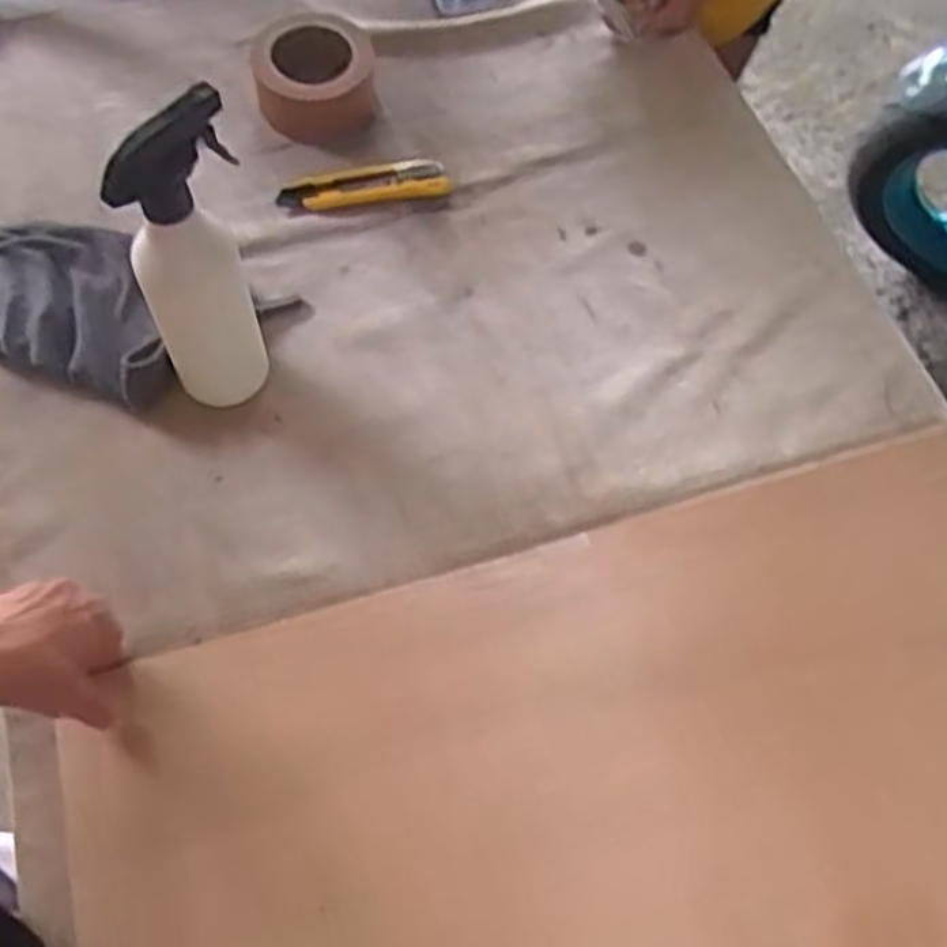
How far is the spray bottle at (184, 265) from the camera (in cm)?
65.5
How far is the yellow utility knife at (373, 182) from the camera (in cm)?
83.8
